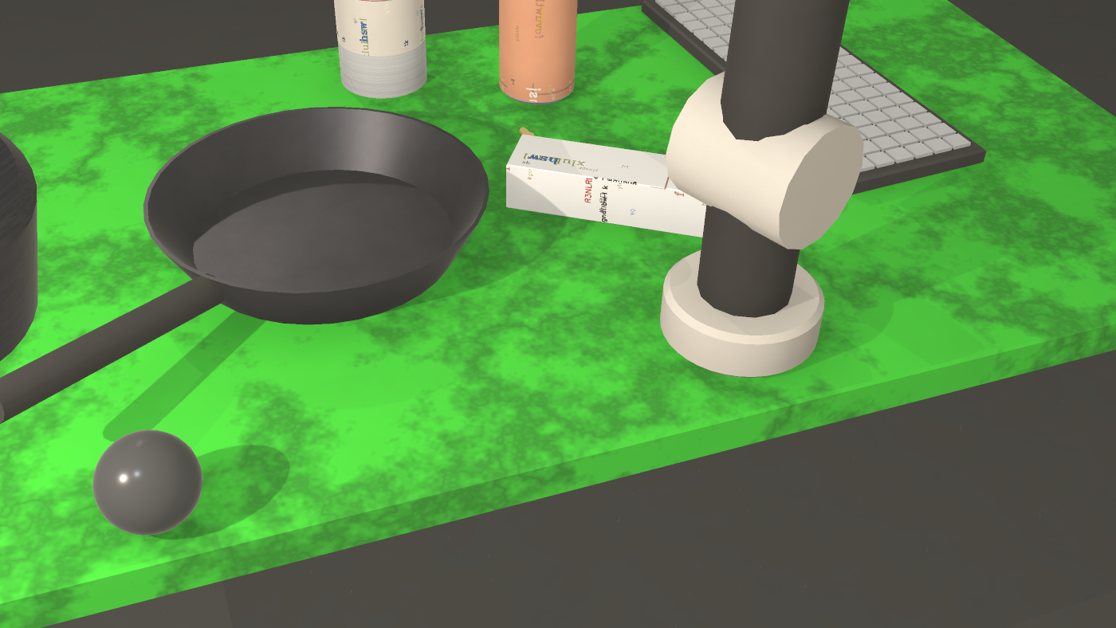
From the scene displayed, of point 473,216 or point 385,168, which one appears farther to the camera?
point 385,168

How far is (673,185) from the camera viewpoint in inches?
35.39

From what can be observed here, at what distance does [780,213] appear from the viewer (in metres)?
0.70

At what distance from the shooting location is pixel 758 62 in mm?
683

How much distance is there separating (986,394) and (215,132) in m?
1.17

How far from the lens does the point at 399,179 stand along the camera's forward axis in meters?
0.96

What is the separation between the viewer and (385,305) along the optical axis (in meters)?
0.82

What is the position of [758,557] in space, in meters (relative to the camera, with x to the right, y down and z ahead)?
(0.237, 0.288, 1.456)

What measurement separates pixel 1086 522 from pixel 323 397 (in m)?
1.11

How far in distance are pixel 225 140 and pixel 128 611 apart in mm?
676

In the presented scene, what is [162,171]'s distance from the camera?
0.88 m

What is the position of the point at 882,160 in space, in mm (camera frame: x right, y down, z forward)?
(258, -122, 976)

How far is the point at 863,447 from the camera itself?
1.61m

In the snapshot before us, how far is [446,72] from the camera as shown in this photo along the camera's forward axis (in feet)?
3.63

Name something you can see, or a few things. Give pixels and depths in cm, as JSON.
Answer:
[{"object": "ball", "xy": [147, 482], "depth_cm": 64.1}, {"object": "box", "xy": [599, 186], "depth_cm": 90.7}]

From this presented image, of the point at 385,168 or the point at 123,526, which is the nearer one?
the point at 123,526

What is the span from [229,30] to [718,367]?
6.499ft

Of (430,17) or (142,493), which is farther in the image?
(430,17)
